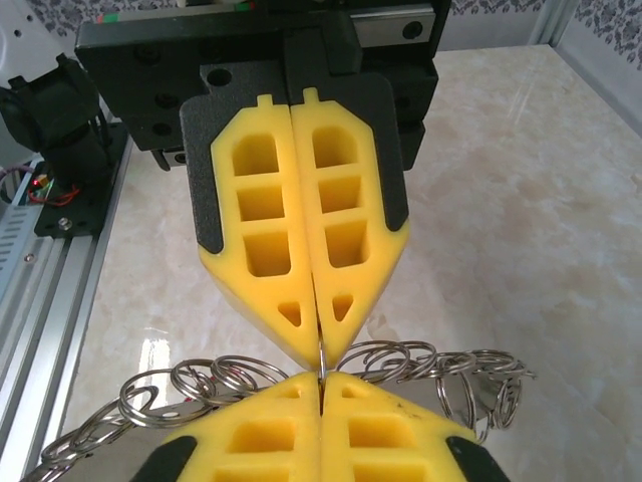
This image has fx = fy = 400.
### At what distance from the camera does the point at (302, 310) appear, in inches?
3.7

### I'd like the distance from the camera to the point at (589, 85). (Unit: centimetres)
64.5

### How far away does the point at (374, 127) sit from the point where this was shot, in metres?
0.097

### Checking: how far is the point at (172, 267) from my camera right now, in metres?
0.413

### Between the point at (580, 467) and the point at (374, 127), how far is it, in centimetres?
34.1

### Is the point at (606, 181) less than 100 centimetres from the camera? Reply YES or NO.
YES

